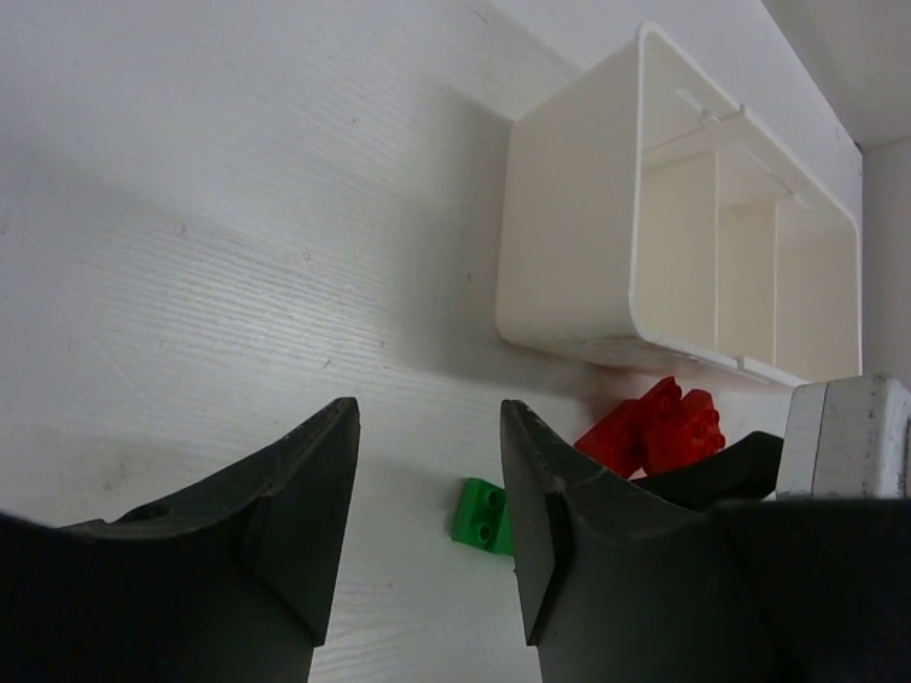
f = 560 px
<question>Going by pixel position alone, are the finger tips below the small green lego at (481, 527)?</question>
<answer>No</answer>
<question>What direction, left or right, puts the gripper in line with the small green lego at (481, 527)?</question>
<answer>Right</answer>
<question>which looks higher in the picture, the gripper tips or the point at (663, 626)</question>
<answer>The gripper tips</answer>
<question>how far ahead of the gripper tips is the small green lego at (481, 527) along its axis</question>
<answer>20 mm</answer>
